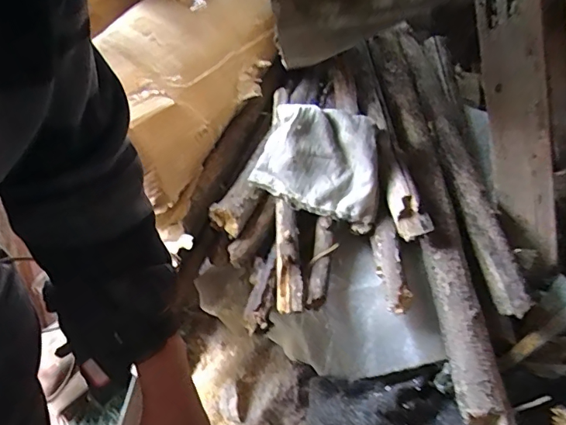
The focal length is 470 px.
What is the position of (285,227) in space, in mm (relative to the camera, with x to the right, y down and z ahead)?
(4, 20, 616)

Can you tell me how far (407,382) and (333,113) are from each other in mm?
367

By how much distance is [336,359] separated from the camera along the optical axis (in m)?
0.634

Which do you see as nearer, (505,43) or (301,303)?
(301,303)

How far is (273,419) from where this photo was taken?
0.709m

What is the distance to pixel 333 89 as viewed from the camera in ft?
2.523

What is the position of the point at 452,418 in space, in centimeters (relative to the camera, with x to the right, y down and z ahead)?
(21.2, 25.7, 58.9)

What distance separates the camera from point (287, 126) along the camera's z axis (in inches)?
24.95

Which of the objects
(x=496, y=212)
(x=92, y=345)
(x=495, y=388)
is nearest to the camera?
(x=92, y=345)

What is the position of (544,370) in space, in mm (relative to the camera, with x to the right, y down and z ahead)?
(362, 218, 652)

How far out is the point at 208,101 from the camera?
708 millimetres

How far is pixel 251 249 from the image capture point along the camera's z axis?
645mm

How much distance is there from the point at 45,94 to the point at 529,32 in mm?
571

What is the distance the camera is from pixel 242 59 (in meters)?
0.790

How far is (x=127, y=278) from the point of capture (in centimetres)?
39.6

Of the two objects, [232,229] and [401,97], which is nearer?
[232,229]

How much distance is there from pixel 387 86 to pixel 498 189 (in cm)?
24.2

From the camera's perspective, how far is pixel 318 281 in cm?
59.9

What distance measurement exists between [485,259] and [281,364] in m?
0.344

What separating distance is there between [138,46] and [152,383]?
495 millimetres

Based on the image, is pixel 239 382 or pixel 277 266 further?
pixel 239 382

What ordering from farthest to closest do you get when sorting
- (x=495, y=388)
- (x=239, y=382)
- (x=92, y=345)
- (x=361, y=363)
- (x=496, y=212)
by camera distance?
(x=239, y=382), (x=496, y=212), (x=361, y=363), (x=495, y=388), (x=92, y=345)
